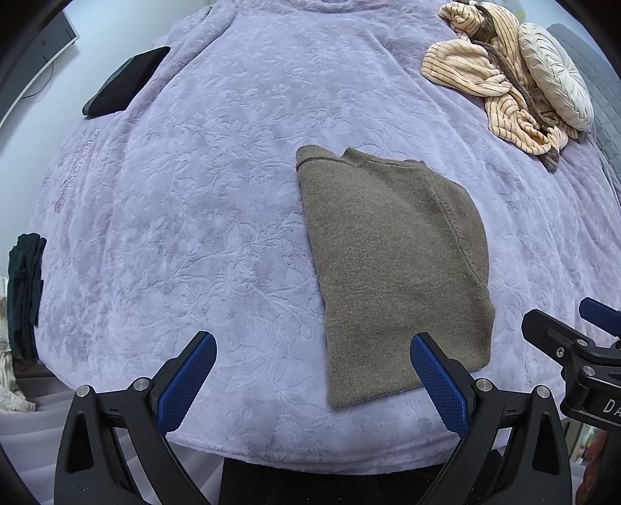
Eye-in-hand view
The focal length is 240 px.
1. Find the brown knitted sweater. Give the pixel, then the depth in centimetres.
[392, 268], 23.0 centimeters
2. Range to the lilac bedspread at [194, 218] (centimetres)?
Around 29.0 centimeters.
